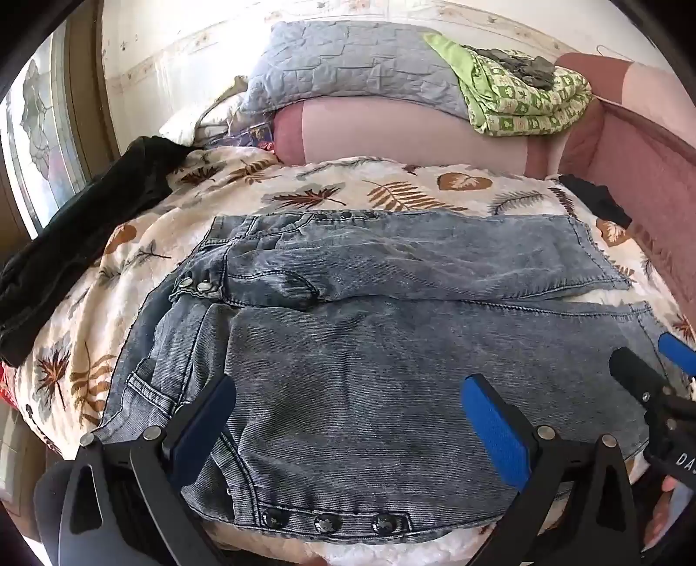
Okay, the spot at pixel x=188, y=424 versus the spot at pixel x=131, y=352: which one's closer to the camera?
spot at pixel x=188, y=424
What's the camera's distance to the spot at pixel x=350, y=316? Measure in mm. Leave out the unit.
224
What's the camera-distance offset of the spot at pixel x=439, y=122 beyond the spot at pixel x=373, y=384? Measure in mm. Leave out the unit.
359
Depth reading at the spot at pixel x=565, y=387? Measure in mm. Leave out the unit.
162
